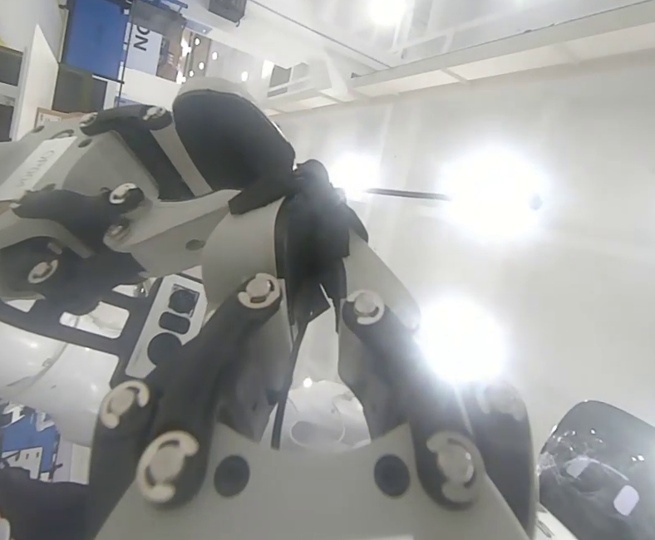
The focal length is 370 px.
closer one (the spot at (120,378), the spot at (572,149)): the spot at (120,378)
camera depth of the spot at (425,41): 4.3 m
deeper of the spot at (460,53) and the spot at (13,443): the spot at (13,443)
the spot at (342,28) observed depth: 5.3 m
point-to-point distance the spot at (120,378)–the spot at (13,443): 5.7 m
